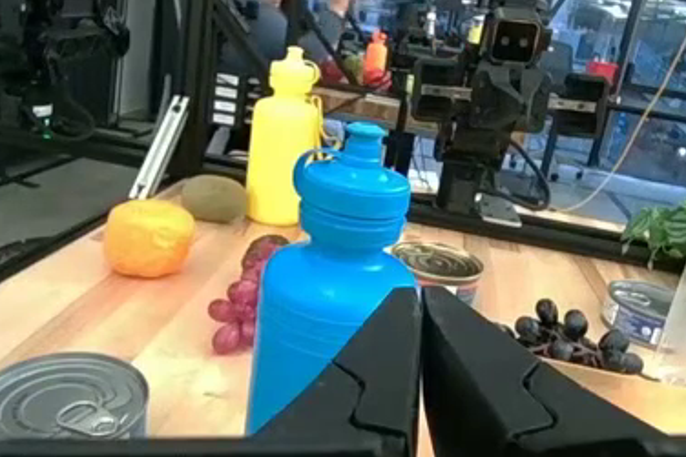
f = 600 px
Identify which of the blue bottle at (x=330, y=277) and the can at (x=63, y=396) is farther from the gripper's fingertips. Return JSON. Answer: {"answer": "can"}
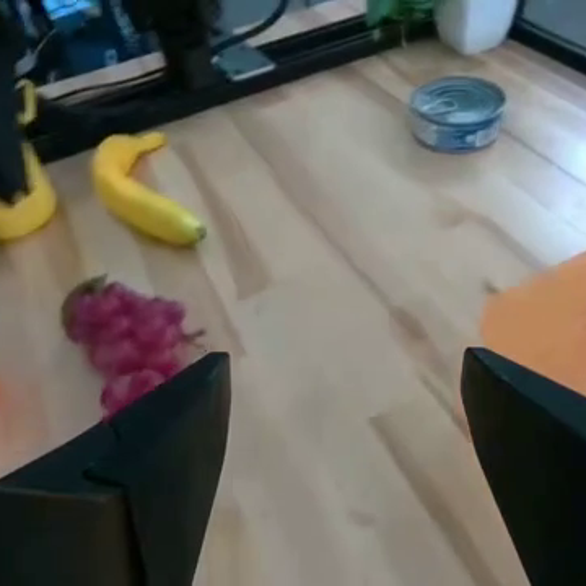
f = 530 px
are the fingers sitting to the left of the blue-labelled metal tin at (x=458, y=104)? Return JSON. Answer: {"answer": true}
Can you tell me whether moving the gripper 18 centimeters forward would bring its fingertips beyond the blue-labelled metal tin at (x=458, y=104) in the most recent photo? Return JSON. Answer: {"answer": false}
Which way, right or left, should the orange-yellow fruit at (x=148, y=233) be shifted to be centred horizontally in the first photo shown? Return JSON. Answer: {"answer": "right"}
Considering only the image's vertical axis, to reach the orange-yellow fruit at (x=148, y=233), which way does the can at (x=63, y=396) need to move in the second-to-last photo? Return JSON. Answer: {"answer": "up"}
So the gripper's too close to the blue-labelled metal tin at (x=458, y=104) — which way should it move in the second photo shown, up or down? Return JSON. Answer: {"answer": "down"}
